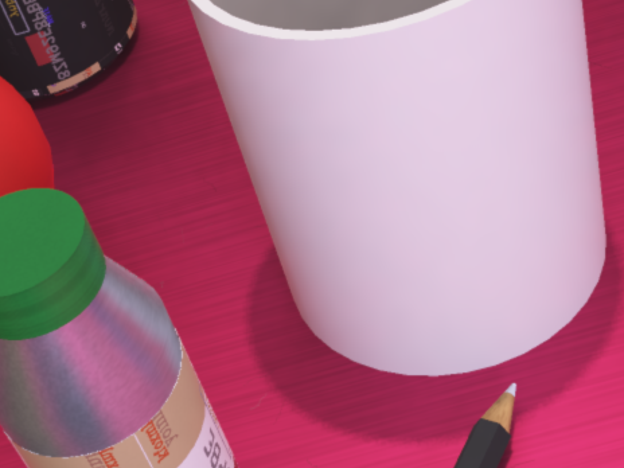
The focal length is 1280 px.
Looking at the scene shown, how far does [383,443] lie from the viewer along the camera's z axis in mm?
332

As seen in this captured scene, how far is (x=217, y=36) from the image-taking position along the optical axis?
0.285 m

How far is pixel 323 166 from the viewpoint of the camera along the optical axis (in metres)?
0.295

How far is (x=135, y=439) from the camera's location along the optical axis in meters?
0.270

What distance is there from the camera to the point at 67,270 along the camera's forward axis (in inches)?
9.69

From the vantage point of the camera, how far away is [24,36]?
0.445 meters

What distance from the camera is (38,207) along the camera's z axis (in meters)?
0.258

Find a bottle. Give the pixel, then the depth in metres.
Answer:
(92, 377), 0.258 metres

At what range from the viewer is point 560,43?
0.291 meters
